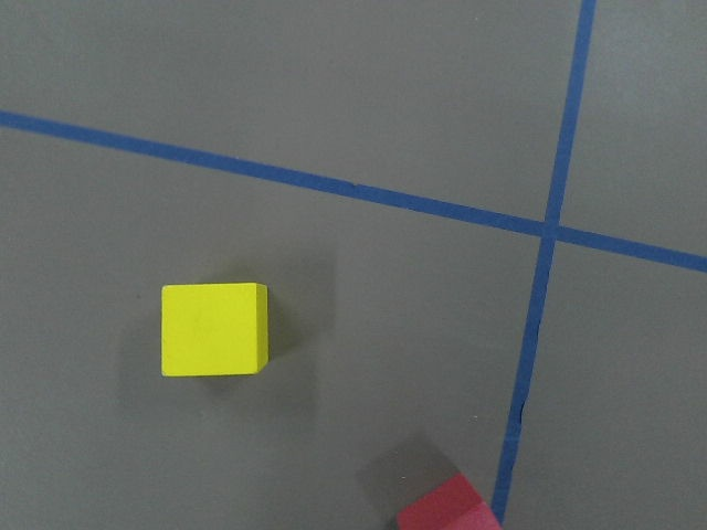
distance the red block located at (x=447, y=513) to the point at (x=188, y=131) - 28.2 cm
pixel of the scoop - Not in this picture
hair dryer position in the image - Not in this picture
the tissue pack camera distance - Not found
yellow block position in the image - (x=215, y=329)
the point at (x=215, y=219) camera distance - 32.7 cm
